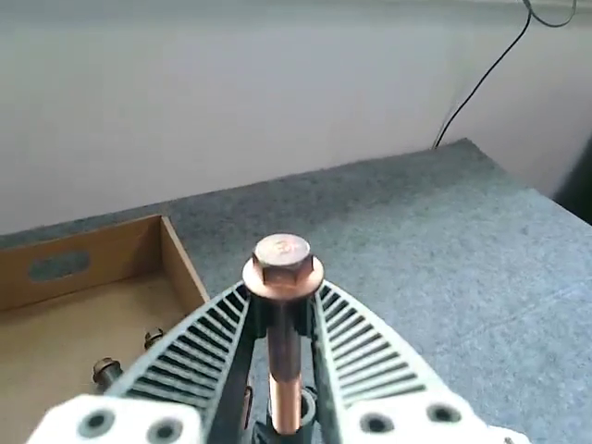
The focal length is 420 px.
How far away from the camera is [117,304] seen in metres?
0.355

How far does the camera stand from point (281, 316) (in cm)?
10.9

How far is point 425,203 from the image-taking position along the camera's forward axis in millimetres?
568

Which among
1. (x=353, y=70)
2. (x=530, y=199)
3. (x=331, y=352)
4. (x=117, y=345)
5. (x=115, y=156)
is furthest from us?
(x=530, y=199)

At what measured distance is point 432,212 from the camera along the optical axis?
1.820 ft

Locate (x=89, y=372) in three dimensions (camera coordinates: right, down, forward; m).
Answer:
(-0.146, 0.113, 0.306)

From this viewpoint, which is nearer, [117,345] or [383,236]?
[117,345]

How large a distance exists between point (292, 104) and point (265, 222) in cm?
14.6

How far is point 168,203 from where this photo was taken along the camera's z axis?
1.543 ft

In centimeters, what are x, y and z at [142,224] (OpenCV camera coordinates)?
(-12.3, 0.6, 35.3)

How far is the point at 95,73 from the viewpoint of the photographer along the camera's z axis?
1.211 ft

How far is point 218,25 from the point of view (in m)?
0.400

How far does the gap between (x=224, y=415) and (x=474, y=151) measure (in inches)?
29.20

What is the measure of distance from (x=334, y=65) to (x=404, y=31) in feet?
0.338

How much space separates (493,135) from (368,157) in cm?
27.2

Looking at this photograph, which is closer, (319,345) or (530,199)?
(319,345)

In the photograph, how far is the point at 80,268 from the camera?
0.352m
